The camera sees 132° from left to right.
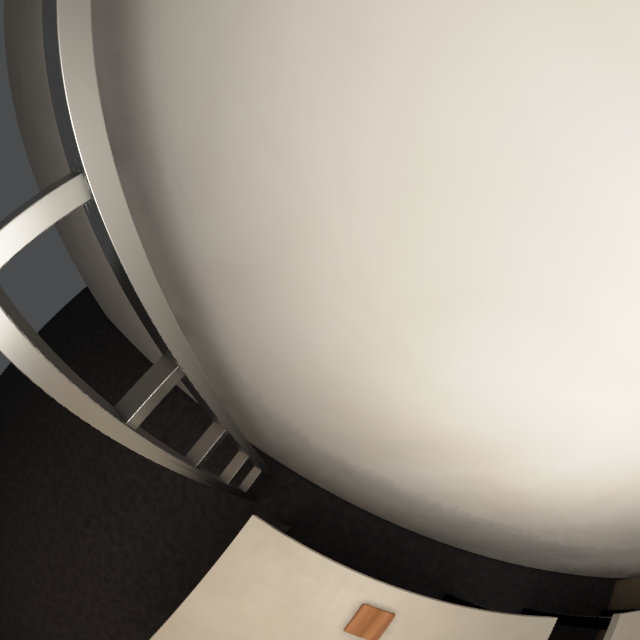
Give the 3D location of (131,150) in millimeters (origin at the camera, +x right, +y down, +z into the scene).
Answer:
(-260, -234, 272)

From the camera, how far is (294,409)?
0.556 meters

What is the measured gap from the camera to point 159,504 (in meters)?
1.098

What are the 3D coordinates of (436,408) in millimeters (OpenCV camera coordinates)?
(136, 103, 295)

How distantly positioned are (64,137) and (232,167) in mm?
170

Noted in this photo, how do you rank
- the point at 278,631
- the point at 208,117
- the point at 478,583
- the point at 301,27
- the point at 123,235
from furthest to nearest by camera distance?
the point at 478,583 → the point at 278,631 → the point at 123,235 → the point at 208,117 → the point at 301,27

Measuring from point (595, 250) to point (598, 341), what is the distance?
7.6cm

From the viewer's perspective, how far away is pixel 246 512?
3.758 ft

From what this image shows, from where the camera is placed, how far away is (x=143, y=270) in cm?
25.1

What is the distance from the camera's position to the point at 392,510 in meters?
0.867

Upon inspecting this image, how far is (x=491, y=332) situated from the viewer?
19.1 centimetres

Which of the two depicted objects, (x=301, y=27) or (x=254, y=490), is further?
(x=254, y=490)

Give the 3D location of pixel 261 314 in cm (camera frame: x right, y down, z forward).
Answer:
(-7.7, -0.7, 36.2)

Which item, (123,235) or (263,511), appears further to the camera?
(263,511)

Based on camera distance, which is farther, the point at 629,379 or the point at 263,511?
the point at 263,511

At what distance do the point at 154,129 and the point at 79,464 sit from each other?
77.85 inches

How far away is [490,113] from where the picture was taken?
0.098 metres

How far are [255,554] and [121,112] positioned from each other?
91.8 centimetres

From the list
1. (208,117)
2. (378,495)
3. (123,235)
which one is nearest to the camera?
(208,117)

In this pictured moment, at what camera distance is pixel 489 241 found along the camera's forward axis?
5.87 inches

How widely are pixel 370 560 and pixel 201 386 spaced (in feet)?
4.255

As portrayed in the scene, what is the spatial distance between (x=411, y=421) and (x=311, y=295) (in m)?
0.217

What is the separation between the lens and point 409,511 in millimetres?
755
